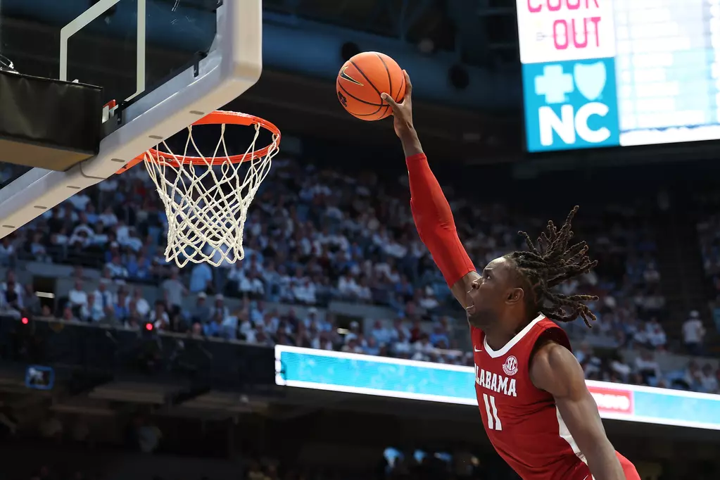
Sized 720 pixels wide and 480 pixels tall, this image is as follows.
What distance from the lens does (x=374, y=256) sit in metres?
15.5

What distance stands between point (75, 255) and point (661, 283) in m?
10.8

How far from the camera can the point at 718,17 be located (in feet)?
49.3

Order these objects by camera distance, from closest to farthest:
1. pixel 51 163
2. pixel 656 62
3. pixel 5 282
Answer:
pixel 51 163 < pixel 5 282 < pixel 656 62

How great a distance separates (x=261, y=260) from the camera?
44.2 feet

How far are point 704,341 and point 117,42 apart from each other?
1397cm

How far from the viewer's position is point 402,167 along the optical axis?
18.6m

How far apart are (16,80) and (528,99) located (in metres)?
11.9

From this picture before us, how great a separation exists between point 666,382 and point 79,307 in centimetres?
842

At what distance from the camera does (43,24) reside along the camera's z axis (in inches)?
168

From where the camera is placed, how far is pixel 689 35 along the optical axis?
15141 millimetres

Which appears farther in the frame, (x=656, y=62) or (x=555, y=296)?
(x=656, y=62)

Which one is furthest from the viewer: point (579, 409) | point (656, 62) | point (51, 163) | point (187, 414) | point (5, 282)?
point (656, 62)

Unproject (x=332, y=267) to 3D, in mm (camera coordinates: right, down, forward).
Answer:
(-396, 391, 14492)

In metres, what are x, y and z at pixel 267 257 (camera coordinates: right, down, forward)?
(-1.26, 0.25, 13.72)

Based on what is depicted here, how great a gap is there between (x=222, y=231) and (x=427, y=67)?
11.7 meters

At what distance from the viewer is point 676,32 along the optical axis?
15172mm

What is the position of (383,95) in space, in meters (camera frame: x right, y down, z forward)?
(0.09, -0.54, 3.75)

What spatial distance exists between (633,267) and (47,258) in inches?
422

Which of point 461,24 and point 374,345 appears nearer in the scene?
point 374,345

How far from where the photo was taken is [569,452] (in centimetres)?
323

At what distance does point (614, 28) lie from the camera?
15.2m

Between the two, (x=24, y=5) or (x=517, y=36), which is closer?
(x=24, y=5)
